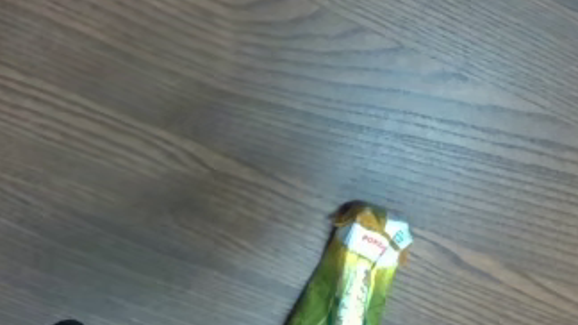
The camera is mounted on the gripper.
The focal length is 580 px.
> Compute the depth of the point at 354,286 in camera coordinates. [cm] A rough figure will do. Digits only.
38
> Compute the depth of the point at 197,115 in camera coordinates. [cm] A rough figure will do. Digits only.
42
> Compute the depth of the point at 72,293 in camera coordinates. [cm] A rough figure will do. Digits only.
42
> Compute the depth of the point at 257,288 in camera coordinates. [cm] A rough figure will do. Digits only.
42
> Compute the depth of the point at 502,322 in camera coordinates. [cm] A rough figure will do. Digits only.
43
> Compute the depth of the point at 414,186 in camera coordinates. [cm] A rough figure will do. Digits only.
42
